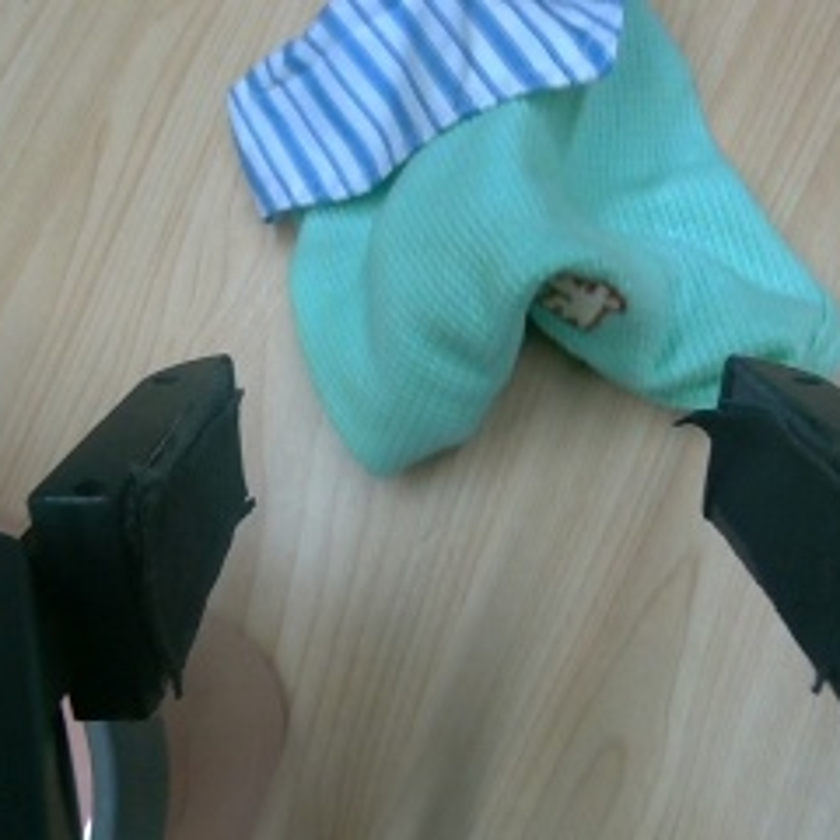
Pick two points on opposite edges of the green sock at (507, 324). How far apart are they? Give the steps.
Actual span ≈ 12.3 cm
Opposite edges: (337, 430), (739, 181)
Span in pixels = √((739 - 337)² + (430 - 181)²) = 473 px
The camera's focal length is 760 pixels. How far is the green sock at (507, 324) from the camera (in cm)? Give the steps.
Distance from the camera = focal length · actual span / span in pixels = 760 · 12.3 / 473 = 19.8 cm
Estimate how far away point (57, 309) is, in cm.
25.0
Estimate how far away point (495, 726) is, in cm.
19.1
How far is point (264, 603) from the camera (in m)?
0.21
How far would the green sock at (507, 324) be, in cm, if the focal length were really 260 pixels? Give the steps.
Distance from the camera = focal length · actual span / span in pixels = 260 · 12.3 / 473 = 6.8 cm
